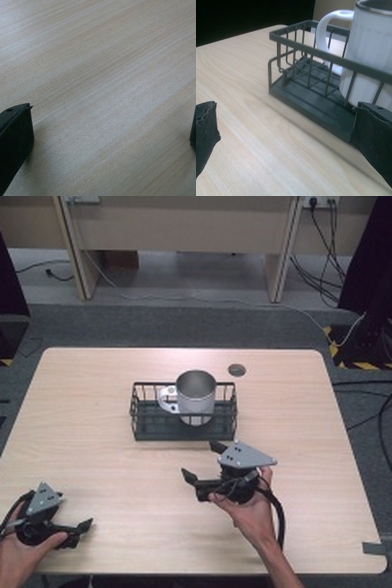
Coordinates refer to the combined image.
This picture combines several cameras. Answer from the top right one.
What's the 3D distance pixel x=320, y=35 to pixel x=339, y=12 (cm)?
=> Roughly 3.3 cm
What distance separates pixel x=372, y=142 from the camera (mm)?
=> Roughly 88 mm
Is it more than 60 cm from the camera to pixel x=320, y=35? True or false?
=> False
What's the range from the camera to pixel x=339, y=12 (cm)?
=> Roughly 20.1 cm
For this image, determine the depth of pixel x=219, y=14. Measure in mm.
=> Roughly 943 mm
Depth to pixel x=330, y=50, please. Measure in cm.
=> Roughly 46.9 cm
